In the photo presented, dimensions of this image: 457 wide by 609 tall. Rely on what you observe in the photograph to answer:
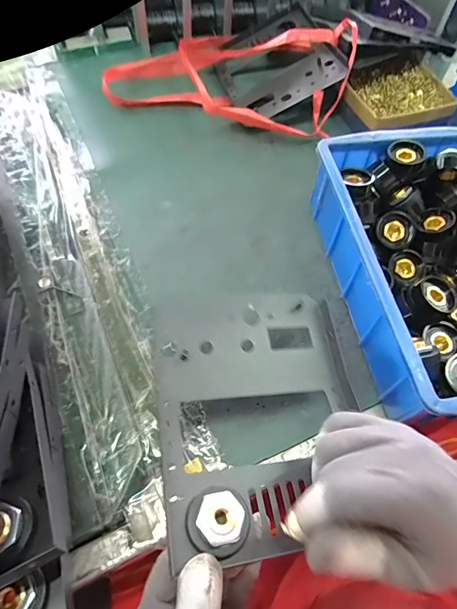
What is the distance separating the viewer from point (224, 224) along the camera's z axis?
17.69 inches

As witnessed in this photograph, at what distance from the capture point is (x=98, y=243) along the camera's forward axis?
42.5cm

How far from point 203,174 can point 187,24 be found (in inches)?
11.19

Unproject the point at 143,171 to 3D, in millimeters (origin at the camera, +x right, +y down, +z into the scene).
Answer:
(-107, -166, 487)

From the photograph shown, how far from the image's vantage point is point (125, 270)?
411 mm

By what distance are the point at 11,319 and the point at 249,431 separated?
0.672ft

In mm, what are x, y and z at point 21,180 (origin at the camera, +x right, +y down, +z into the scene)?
(-247, -148, 464)

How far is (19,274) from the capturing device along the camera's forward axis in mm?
399

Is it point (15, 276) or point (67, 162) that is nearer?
point (15, 276)

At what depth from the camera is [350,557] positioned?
17.9 cm

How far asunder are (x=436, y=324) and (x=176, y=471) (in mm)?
263

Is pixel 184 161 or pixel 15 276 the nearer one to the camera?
pixel 15 276

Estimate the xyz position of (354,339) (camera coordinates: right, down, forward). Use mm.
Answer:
(122, 34, 378)

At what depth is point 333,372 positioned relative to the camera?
0.323m

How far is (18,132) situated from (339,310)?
1.526ft

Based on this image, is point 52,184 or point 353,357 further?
point 52,184

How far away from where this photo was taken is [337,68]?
51.2cm

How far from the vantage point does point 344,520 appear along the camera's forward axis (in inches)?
7.22

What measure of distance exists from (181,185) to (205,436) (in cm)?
29.9

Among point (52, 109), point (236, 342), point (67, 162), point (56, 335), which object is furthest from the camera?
point (52, 109)

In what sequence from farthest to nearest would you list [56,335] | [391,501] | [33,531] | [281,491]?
1. [56,335]
2. [281,491]
3. [33,531]
4. [391,501]

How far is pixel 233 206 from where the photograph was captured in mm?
462

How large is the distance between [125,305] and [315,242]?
21.9cm
